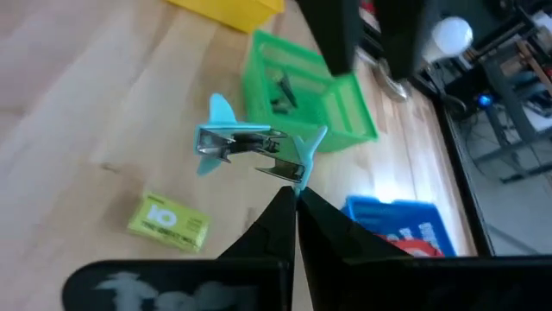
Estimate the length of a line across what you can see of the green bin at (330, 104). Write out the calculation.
True size ≈ 16.1 cm
Opposite edges: (245, 71), (374, 125)
Apparent size = √((374 − 245)² + (125 − 71)²) = 140 px
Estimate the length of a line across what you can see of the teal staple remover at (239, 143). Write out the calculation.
True size ≈ 4.7 cm
Opposite edges: (196, 130), (312, 166)
Apparent size = √((312 − 196)² + (166 − 130)²) = 121 px
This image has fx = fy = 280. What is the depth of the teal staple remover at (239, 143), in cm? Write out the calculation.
Distance from the camera = focal length × true size / apparent size = 280 × 4.7 / 121 = 10.9 cm
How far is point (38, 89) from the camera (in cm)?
20.6
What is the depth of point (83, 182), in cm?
19.5
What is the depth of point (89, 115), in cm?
21.7
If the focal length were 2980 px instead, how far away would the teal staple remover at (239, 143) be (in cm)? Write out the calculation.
Distance from the camera = focal length × true size / apparent size = 2980 × 4.7 / 121 = 115.8 cm
